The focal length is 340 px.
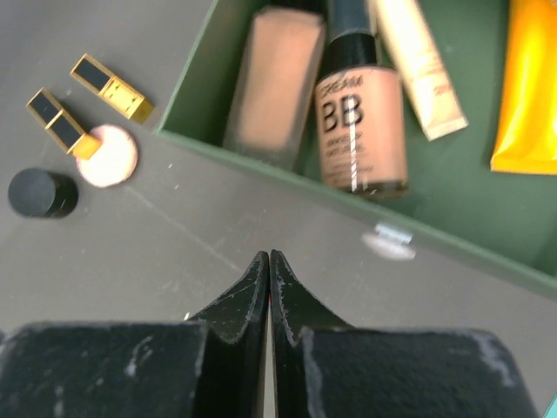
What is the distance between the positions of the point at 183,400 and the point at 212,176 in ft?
0.994

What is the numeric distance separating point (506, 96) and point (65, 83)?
0.376 metres

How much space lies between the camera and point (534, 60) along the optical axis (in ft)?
0.487

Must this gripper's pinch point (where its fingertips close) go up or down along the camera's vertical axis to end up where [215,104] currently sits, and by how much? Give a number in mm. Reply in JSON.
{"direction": "up", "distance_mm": 68}

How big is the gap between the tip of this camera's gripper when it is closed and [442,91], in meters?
0.107

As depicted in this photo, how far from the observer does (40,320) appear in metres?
0.326

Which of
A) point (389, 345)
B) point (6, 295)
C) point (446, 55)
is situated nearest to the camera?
point (389, 345)

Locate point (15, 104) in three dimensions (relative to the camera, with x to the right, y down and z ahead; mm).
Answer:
(-266, -109, 340)

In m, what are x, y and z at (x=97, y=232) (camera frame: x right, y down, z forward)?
(-0.175, 0.019, 0.328)

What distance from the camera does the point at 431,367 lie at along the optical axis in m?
0.032

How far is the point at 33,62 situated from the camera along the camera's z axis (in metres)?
0.342

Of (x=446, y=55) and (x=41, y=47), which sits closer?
(x=446, y=55)

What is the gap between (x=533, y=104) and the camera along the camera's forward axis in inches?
5.98

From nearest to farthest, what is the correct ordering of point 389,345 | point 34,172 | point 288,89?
point 389,345, point 288,89, point 34,172

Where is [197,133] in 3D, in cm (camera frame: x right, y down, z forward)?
(-3.5, -3.4, 14.6)

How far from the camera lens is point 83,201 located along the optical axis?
0.330 meters

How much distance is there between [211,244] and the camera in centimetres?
32.0

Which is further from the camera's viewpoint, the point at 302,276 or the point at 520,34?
the point at 302,276

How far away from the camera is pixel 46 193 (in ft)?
0.983

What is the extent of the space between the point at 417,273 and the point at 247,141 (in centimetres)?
23.0

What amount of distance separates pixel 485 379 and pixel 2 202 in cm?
42.4

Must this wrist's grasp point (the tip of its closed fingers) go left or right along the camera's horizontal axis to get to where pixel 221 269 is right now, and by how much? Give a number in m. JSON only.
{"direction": "left", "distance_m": 0.049}

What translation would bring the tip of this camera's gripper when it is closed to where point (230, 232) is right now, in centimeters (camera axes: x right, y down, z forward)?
(-4.1, -0.1, 17.0)

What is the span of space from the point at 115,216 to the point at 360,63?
27.7 cm

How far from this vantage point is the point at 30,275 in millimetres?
329

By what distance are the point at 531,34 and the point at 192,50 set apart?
14.5 centimetres

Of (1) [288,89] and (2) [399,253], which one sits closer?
(1) [288,89]
